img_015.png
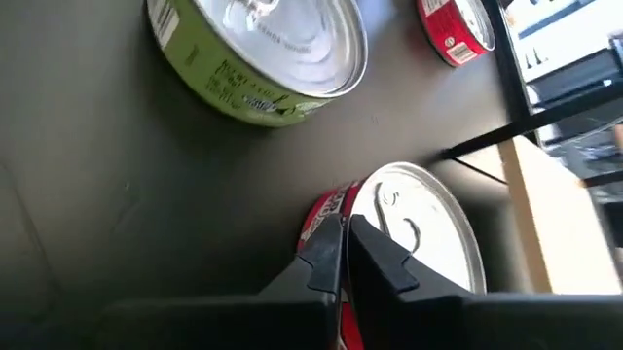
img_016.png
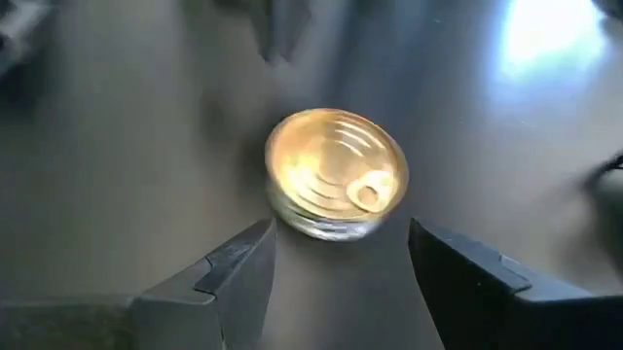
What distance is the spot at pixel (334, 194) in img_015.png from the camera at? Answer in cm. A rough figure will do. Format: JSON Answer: {"result_cm": 13}
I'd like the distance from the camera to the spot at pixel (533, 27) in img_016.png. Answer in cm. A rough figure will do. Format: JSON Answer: {"result_cm": 43}
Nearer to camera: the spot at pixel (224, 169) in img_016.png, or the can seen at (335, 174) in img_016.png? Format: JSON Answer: {"result": "can seen at (335, 174) in img_016.png"}
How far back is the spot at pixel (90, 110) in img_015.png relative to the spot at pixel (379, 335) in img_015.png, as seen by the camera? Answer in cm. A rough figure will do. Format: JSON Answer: {"result_cm": 2}
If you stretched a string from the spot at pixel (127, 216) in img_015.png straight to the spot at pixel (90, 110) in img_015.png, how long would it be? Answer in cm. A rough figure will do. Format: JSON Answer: {"result_cm": 3}
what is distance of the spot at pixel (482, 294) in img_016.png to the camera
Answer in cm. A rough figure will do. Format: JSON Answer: {"result_cm": 7}
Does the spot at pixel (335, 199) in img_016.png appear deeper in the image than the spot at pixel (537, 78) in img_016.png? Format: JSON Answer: {"result": false}
